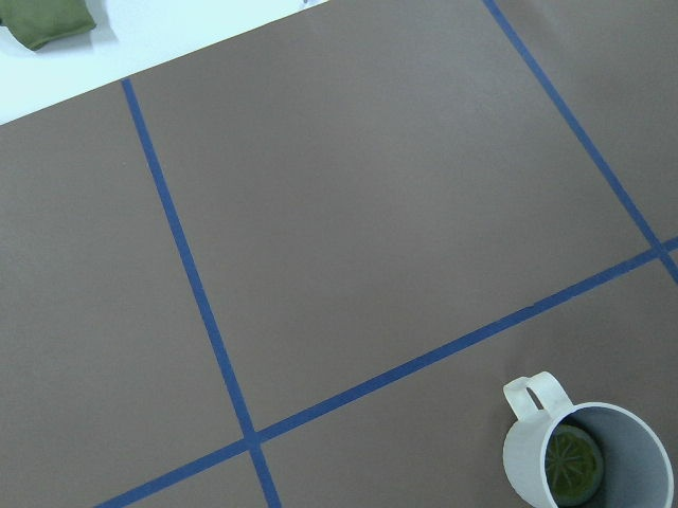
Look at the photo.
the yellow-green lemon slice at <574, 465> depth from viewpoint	15 inches
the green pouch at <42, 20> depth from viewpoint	25 inches
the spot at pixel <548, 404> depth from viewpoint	13 inches
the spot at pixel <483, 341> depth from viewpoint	17 inches
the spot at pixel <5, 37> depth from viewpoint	25 inches
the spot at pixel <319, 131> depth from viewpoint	20 inches
